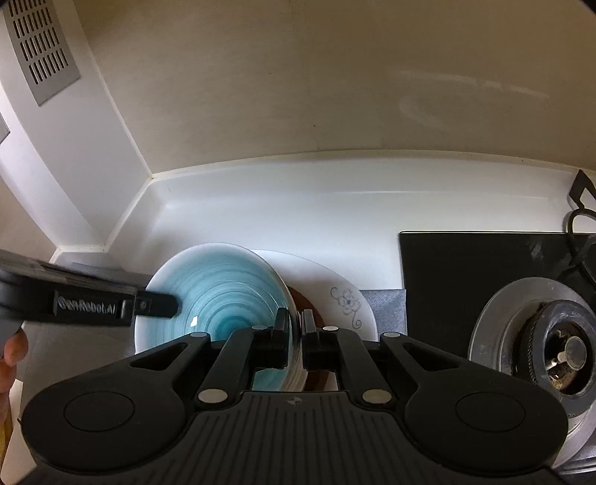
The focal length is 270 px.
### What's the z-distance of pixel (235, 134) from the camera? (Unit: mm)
Approximately 332 mm

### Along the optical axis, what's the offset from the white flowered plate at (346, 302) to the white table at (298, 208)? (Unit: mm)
Approximately 131 mm

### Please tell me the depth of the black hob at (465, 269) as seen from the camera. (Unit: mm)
Approximately 253 mm

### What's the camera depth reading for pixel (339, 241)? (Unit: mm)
Approximately 315 mm

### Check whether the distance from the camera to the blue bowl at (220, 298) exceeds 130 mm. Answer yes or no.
Yes

